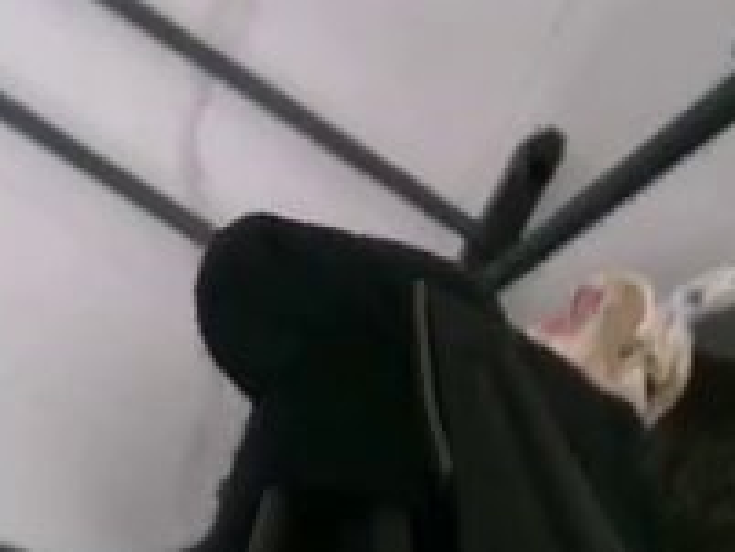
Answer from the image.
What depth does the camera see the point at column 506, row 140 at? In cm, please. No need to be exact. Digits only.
114
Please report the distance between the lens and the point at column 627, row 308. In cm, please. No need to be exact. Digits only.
51
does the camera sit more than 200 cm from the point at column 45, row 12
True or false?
false
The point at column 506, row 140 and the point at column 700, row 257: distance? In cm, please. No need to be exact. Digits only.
22
